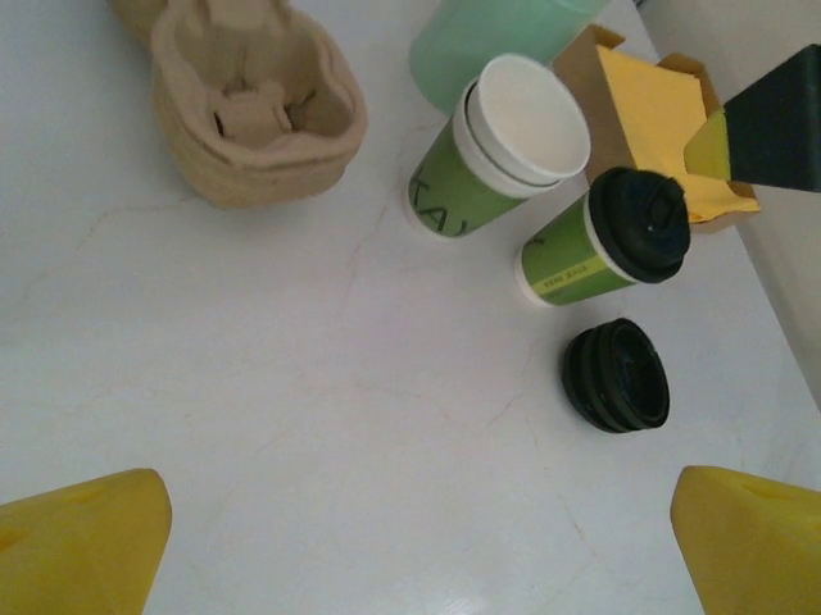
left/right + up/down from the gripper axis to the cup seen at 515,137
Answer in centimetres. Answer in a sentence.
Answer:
Move the gripper 6.0 centimeters to the right and 3.2 centimeters up.
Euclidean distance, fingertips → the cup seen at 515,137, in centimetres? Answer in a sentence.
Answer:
The gap is 26.5 centimeters.
